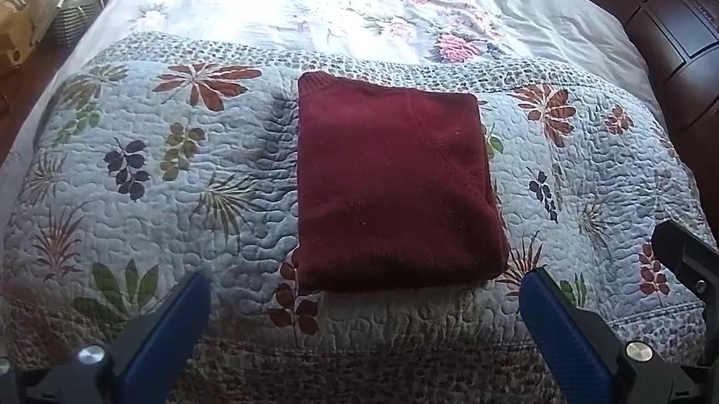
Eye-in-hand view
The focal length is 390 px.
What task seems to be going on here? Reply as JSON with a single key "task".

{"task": "folding or picking up a garment on a bed"}

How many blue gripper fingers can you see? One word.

Two

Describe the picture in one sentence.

A folded dark red knit garment lies on a leaf-patterned quilt on a bed, with a gripper's blue fingers at the lower left and right.

Give me the width of the dark red garment @ 397,187, please. (Unit: cm)

23.3 cm

